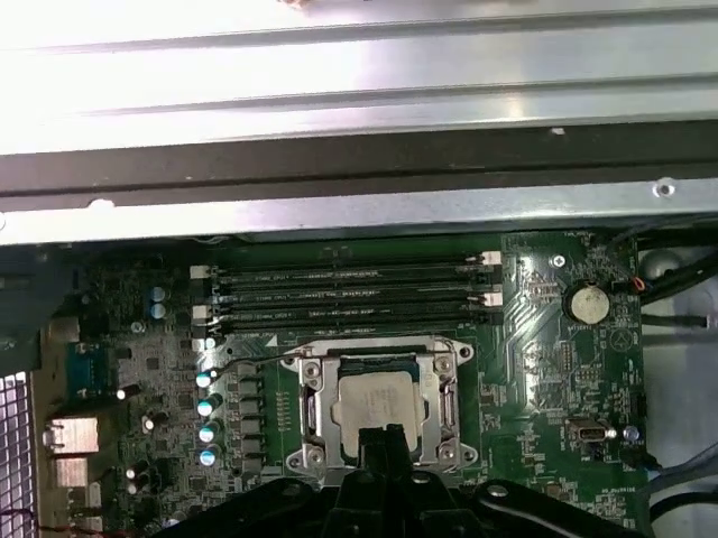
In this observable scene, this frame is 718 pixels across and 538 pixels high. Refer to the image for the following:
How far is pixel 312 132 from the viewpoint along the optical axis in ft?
0.880

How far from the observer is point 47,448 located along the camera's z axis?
211 millimetres

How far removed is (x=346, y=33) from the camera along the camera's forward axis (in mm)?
262

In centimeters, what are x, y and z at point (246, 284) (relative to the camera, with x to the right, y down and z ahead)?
(-5.9, 0.6, 23.7)

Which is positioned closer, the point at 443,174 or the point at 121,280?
the point at 443,174

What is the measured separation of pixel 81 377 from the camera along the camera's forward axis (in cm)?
23.3

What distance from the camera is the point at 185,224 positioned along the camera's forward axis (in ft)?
0.298

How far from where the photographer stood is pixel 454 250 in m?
0.237

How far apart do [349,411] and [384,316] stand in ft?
0.173

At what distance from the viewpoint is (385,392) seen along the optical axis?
0.756 ft

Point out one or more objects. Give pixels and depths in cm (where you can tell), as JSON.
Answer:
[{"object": "thin wire lever", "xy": [252, 360]}, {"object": "socket", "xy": [370, 367], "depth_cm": 23.4}, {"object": "cover", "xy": [319, 405], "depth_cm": 23.1}, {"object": "green board", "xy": [539, 369], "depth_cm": 23.8}, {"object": "chip", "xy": [383, 407], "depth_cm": 23.0}]

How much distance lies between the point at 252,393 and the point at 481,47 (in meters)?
0.239

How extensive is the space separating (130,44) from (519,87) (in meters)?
0.235

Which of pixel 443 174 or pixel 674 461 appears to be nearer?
pixel 443 174

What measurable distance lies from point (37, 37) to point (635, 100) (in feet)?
1.185

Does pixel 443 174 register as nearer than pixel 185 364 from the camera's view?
Yes

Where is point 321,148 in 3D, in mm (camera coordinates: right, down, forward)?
(-7, -25, 89)

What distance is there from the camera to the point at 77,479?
0.213 m
